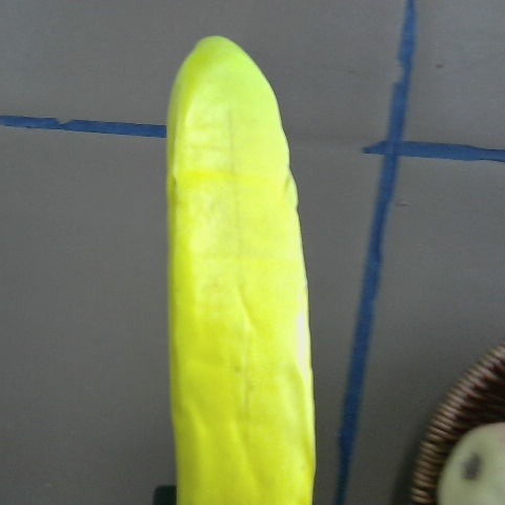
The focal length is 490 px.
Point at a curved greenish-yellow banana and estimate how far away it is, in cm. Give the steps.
Location: (241, 376)
Edge pixels: (169, 273), (304, 269)
Size in pixels = √((304 − 169)² + (273 − 269)²) = 135 px
Physical size ≈ 3.6 cm
Distance = focal length × physical size ÷ size in pixels = 490 × 3.6 ÷ 135 = 13.1 cm
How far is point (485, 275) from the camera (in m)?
0.29
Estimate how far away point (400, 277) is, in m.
0.31
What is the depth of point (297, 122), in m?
0.35
